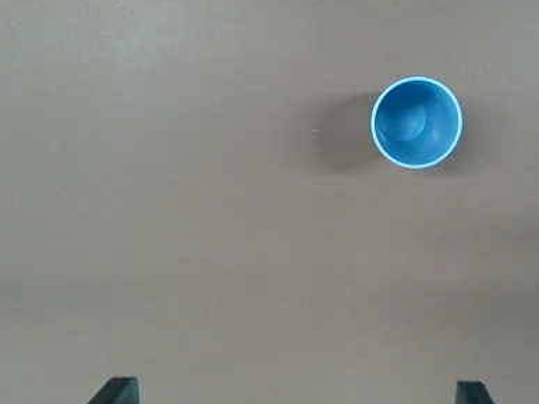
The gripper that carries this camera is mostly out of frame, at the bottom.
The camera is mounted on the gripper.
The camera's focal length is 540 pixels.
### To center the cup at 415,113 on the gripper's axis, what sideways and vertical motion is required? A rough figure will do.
Needs 4 inches to the right and 4 inches up to point at the cup at 415,113.

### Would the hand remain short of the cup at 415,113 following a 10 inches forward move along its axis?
Yes

